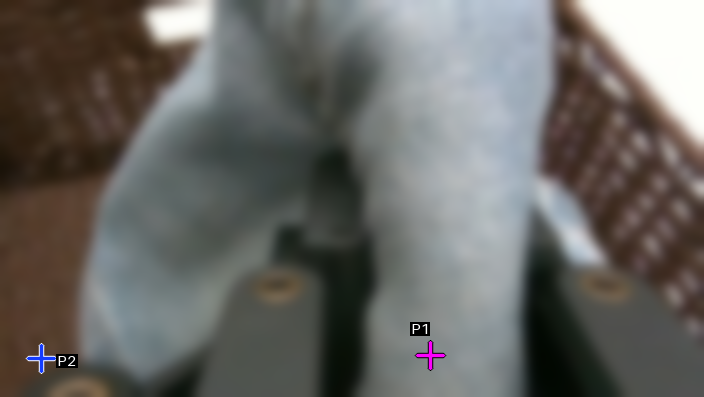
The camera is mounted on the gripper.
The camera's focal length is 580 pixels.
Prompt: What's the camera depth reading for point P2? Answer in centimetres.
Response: roughly 23.9 cm

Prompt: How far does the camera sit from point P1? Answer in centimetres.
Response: roughly 7.0 cm

